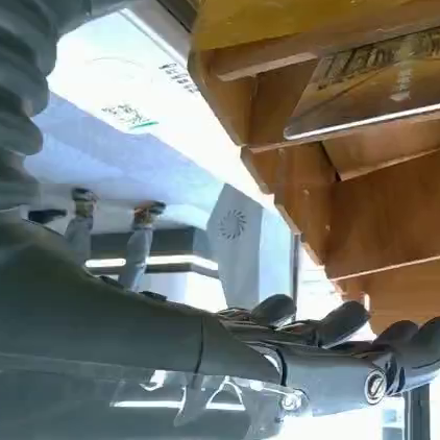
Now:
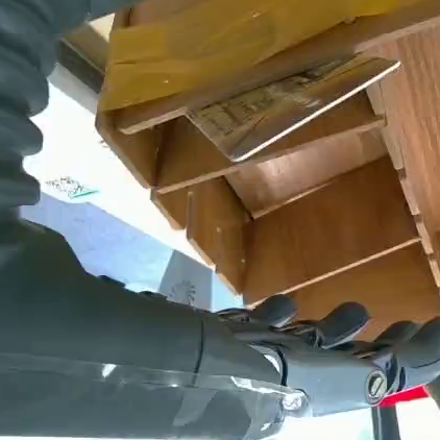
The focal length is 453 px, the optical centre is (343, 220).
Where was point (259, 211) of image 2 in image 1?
[348, 171]
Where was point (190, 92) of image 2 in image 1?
[303, 36]
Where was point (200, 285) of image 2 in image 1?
[251, 217]
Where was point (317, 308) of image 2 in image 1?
[399, 282]
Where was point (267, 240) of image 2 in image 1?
[358, 208]
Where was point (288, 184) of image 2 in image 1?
[388, 145]
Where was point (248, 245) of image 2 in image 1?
[335, 211]
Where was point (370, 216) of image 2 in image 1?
out of view
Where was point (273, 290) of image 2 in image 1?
[361, 267]
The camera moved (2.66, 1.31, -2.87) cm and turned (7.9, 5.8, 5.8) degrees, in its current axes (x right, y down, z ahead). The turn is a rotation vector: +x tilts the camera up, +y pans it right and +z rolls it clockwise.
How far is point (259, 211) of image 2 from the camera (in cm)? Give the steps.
Same point in image 1: (348, 171)
Lens distortion: small
With the camera's turn undone = (348, 171) rotated by (-7.9, -5.8, -5.8) degrees = (300, 236)
Parallax in x = 300 - 259 = 41 px
Pixels from centre = 300 - 343 = -43 px
Depth = (focal length · move right - pixels from centre · move ahead) / parallax = (453 · 2.66 - (-43) · (-2.87)) / 41 = (1204.98 - 123.41) / 41 = 1081.57 / 41 = 26.4 cm
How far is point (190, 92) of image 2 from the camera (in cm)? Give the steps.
Same point in image 1: (303, 36)
Lens distortion: small
With the camera's turn undone = (303, 36) rotated by (-7.9, -5.8, -5.8) degrees = (244, 110)
Parallax in x = 244 - 190 = 54 px
Pixels from centre = 244 - 343 = -99 px
Depth = (focal length · move right - pixels from centre · move ahead) / parallax = (453 · 2.66 - (-99) · (-2.87)) / 54 = (1204.98 - 284.13) / 54 = 920.85 / 54 = 17.1 cm
